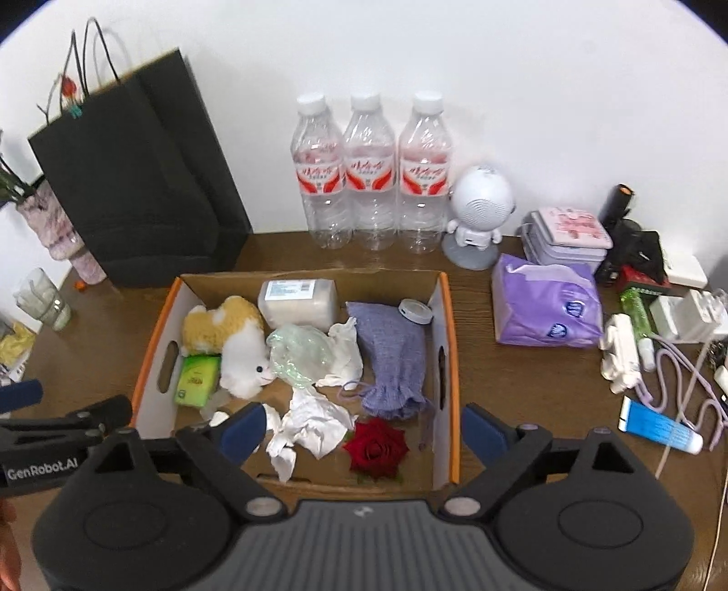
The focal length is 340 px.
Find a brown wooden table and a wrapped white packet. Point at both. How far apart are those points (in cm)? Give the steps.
Brown wooden table: at (113, 318), depth ≈ 44.4 cm
Wrapped white packet: at (298, 302), depth ≈ 35.4 cm
Difference across the image ≈ 34.1 cm
Depth difference = 44.4 - 35.4 = 9.0 cm
Straight-line distance = √(difference across the image² + depth difference²) = √(34.1² + 9.0²) = 35.3 cm
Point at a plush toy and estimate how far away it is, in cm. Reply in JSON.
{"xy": [236, 350], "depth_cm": 34.3}
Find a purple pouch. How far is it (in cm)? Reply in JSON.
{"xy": [393, 359], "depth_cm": 32.2}
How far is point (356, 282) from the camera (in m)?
0.376
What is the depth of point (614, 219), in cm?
37.1
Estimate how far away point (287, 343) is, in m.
0.322
